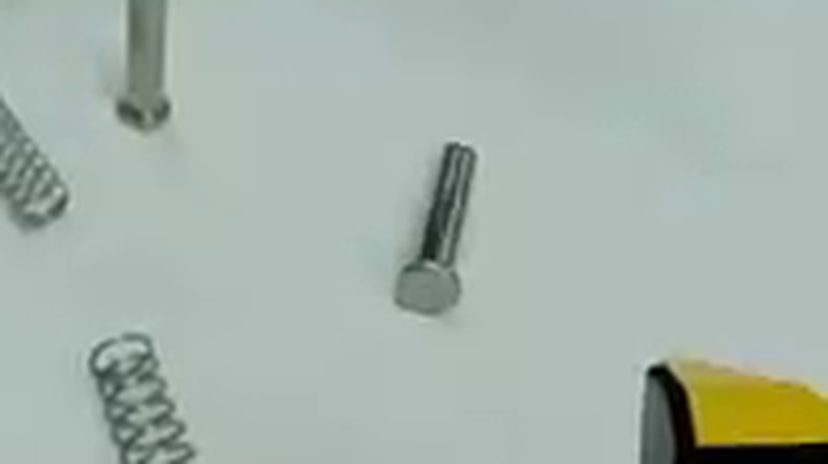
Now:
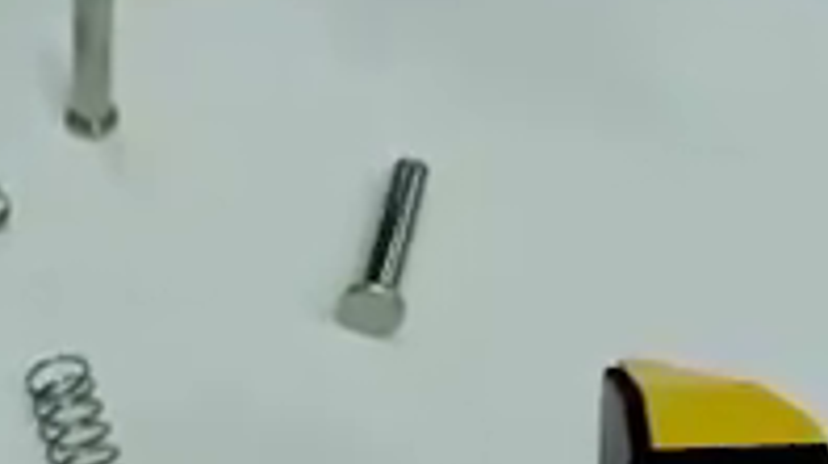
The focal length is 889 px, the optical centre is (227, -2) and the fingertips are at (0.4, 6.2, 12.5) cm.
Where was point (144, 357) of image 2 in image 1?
[206, 340]
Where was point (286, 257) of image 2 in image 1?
[341, 240]
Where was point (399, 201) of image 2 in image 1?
[450, 184]
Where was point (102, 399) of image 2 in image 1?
[165, 377]
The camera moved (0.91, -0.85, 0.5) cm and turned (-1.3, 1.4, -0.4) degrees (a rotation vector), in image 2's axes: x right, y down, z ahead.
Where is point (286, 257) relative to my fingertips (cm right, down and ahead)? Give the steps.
In image 1: (341, 240)
Lens distortion: small
With the camera's turn undone = (341, 240) rotated by (1.3, -1.4, 0.4) degrees = (317, 219)
Parallax in y = 219 - 257 = -38 px
Pixels from centre = 219 - (-2) = 221 px
Depth = (focal length * move down - pixels from centre * move ahead) / parallax = (889 * (-0.85) - 221 * 0.5) / (-38) = (-755.65 - 110.5) / (-38) = -866.15 / (-38) = 22.8 cm
Right of the camera ~ 1.6 cm
Down from the camera ~ 6.8 cm
Offset = (right, down, depth) - fingertips = (1.6, 6.8, 22.8) - (0.4, 6.2, 12.5) = (1.2, 0.6, 10.3) cm
Would closing now pinch that exact spot? no
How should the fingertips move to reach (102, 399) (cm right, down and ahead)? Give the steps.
In image 1: (165, 377)
Lens distortion: too large to triangulate
Depth by eye ~ 19.1 cm
Right of the camera ~ -2.9 cm
Down from the camera ~ 9.4 cm
Offset = (right, down, depth) - fingertips = (-2.9, 9.4, 19.1) - (0.4, 6.2, 12.5) = (-3.3, 3.2, 6.6) cm
Would closing now pinch that exact spot? no
